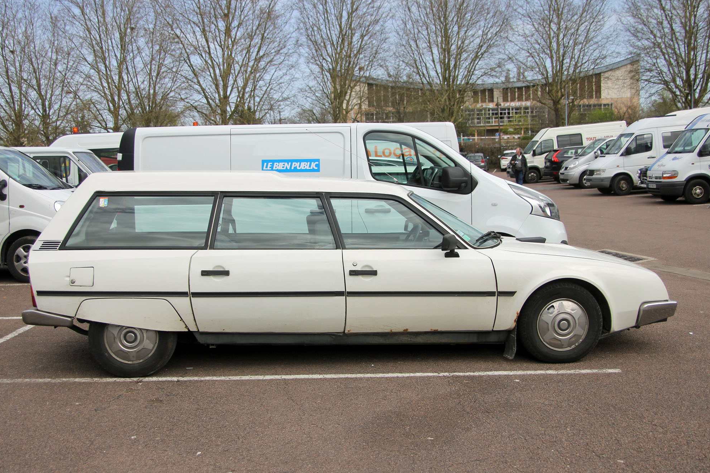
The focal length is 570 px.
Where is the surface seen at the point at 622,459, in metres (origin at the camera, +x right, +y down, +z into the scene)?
(1.43, 1.19, 3.05)

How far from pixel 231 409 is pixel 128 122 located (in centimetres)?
3084

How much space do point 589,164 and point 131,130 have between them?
730 inches

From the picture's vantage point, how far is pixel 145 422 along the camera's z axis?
11.9 feet

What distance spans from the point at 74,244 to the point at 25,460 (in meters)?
1.66

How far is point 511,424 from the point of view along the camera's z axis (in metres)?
3.48

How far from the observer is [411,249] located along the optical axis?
439 cm

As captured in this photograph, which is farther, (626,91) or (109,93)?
(626,91)

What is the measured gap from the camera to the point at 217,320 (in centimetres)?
432

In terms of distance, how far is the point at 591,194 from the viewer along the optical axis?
22.0 metres

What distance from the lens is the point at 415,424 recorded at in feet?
11.5

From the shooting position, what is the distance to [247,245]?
4.35 meters

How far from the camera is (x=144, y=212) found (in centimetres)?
441

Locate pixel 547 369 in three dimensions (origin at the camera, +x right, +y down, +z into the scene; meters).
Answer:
(1.48, 1.02, 4.37)

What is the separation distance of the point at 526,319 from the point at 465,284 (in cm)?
57

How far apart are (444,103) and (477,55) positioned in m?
4.18

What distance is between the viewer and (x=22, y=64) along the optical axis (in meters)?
27.0

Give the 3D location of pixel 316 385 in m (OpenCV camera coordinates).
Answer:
(-0.28, 1.09, 4.17)

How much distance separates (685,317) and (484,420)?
3.36m

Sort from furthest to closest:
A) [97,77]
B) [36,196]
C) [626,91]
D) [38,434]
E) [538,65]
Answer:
[626,91] → [538,65] → [97,77] → [36,196] → [38,434]

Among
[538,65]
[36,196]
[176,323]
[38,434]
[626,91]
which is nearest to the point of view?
[38,434]

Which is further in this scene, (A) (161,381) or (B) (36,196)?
(B) (36,196)

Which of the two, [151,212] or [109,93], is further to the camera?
[109,93]
